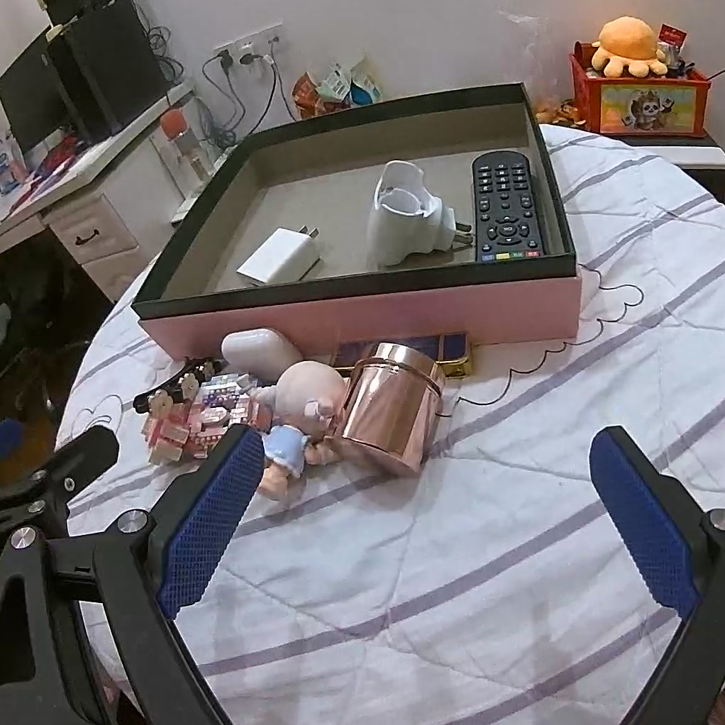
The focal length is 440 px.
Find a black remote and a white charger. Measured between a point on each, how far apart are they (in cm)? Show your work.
Black remote: pixel (508, 231), depth ≈ 27.4 cm
White charger: pixel (288, 253), depth ≈ 29.7 cm
Difference in the image plane ≈ 15.0 cm
Depth difference = 29.7 - 27.4 = 2.3 cm
Distance = √(difference in the image plane² + depth difference²) = √(15.0² + 2.3²) = 15.2 cm
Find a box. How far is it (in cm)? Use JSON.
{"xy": [311, 173], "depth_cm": 41.4}
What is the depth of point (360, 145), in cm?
39.8
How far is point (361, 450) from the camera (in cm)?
18.6
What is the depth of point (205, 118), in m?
1.20
